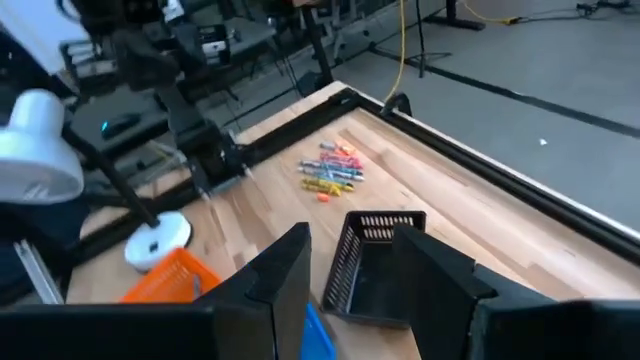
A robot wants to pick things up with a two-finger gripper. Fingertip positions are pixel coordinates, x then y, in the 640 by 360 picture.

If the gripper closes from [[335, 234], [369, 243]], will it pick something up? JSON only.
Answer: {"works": true}

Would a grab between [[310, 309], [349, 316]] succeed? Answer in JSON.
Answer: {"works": false, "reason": "off_balance"}

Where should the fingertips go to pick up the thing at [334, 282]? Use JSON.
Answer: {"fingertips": [[331, 250], [366, 254]]}

